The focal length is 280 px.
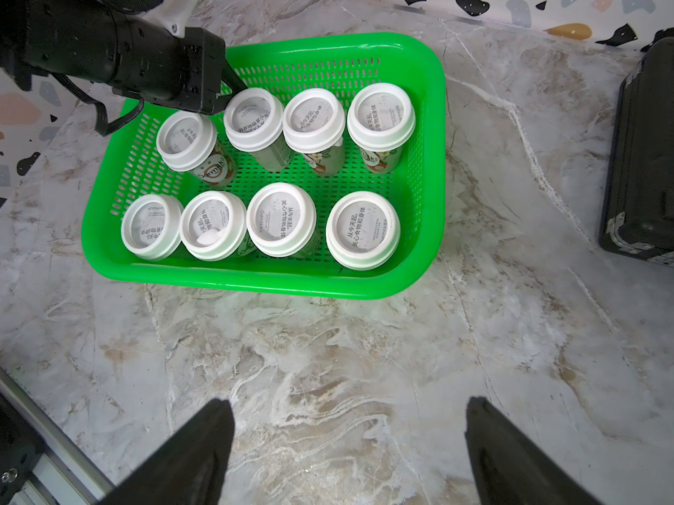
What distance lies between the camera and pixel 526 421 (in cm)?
26.2

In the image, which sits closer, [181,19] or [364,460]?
[364,460]

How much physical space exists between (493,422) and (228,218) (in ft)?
0.931

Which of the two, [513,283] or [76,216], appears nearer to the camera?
[513,283]

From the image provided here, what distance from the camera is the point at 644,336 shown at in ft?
0.846

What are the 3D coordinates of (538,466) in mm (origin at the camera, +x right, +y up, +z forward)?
(46, -45, 63)

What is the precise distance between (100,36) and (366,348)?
337 mm

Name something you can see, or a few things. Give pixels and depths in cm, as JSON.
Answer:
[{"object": "marble table", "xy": [345, 350], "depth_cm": 31.5}, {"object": "tilted cup", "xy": [212, 169], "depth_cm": 36.4}, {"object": "bright green perforated plastic basket", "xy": [265, 280], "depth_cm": 25.4}]

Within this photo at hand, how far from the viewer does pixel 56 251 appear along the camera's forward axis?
0.449m

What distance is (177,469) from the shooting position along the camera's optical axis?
2.70 inches

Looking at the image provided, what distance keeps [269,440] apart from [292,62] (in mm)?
395

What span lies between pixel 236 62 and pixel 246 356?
0.326 meters

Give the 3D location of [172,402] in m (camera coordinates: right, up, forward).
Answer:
(-0.193, -0.165, 0.344)

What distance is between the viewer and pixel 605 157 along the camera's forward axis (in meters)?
0.309

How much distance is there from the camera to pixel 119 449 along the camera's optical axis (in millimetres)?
343

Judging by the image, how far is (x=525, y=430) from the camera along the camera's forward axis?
260 millimetres

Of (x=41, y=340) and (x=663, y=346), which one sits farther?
(x=41, y=340)

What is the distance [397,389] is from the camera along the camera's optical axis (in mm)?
294
